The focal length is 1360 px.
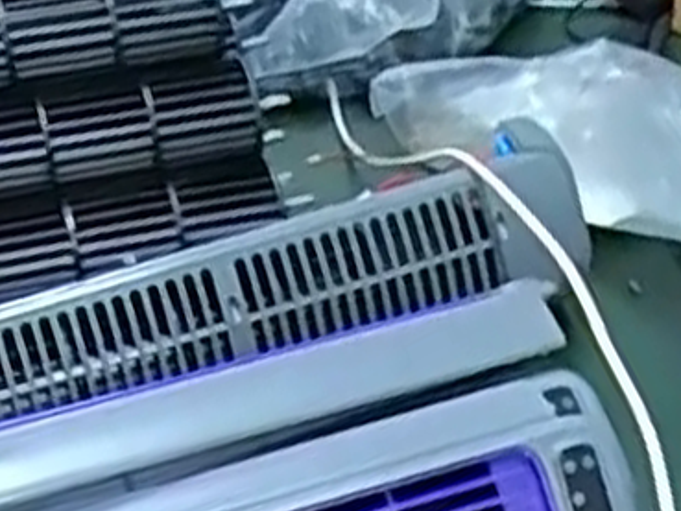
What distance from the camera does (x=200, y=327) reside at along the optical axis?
52.3cm

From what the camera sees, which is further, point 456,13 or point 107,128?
point 456,13

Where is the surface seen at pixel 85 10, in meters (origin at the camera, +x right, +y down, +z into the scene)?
(-0.105, -0.101, 0.551)

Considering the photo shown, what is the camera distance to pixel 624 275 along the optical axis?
611mm

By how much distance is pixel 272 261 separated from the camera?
0.528 m

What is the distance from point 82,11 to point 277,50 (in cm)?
16.0

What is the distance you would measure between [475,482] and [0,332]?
0.180m

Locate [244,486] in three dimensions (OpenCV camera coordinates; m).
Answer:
(-0.032, 0.076, 0.449)

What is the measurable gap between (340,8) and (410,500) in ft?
1.049

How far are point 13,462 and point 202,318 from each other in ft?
0.376

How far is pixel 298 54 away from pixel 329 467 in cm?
30.4

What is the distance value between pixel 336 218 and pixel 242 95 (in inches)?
2.65

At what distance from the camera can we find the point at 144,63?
542 millimetres

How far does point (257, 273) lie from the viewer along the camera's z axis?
0.531 meters

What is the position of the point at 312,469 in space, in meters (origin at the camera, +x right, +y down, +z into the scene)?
(-0.009, 0.071, 0.453)

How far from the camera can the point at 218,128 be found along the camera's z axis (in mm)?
560

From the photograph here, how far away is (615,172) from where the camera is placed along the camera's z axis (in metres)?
0.626

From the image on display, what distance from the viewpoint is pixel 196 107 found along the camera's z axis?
564 millimetres

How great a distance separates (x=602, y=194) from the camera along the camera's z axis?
63.1 centimetres
